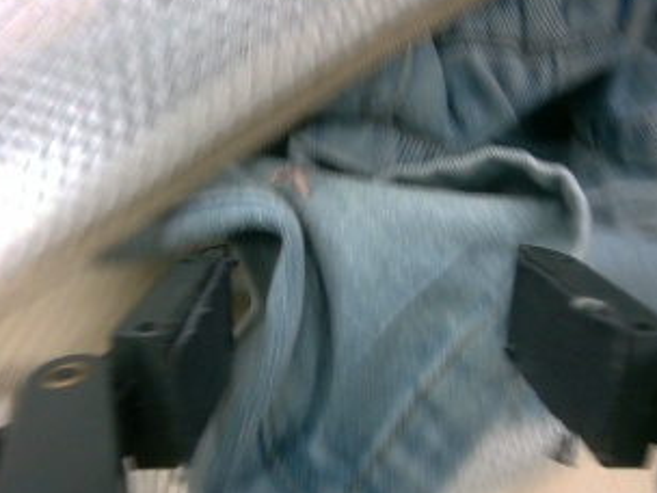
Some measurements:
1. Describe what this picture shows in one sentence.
A blurry close-up shows crumpled blue denim between two black gripper fingers, with a light grey textured surface at the upper left.
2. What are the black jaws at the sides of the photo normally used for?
Gripping and holding objects
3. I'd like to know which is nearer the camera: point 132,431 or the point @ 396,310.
Point 132,431.
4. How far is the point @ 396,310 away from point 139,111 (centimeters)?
7 cm.
